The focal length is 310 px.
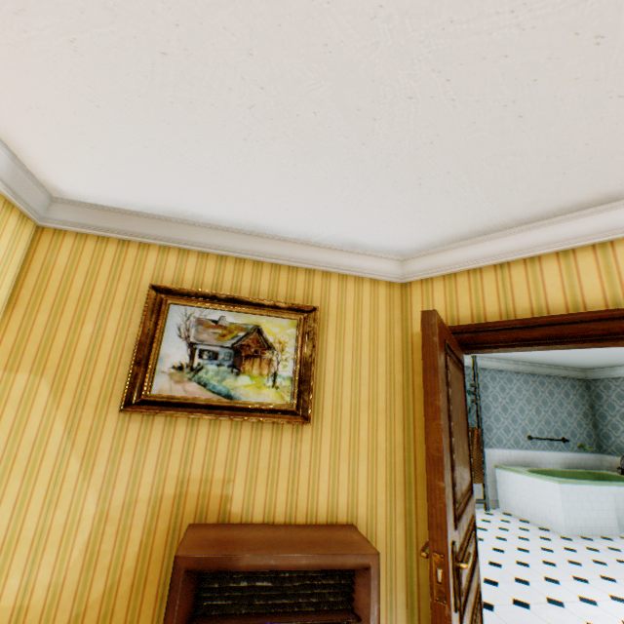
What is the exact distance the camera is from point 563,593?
340 centimetres

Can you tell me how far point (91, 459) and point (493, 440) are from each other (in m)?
7.70

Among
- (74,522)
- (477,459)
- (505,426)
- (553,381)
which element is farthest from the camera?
(553,381)

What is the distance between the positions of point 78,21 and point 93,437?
2357 millimetres

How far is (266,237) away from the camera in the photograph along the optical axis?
2.79 m

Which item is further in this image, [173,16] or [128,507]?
[128,507]

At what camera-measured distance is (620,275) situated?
6.81 feet

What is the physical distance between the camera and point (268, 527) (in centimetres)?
218

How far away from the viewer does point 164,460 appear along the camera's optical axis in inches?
88.7

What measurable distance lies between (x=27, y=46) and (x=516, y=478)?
28.3 ft

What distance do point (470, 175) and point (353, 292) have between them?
1.34 metres

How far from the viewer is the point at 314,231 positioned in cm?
275

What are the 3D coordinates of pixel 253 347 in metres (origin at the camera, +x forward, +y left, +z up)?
(2.60, 0.48, -0.30)

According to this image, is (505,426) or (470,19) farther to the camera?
(505,426)

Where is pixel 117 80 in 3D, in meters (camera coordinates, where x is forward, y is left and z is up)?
(1.56, 0.97, 1.16)

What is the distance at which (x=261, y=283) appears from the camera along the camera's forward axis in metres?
2.79

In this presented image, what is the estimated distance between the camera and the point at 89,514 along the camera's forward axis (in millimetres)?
2078

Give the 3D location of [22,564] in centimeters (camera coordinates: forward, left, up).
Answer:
(194, 180, -157)

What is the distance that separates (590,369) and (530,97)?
9183 millimetres

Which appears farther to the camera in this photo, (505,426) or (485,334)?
(505,426)

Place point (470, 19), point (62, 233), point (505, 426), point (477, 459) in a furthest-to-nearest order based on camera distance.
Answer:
point (505, 426) → point (477, 459) → point (62, 233) → point (470, 19)

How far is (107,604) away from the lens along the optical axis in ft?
6.48

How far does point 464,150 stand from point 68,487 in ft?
10.8
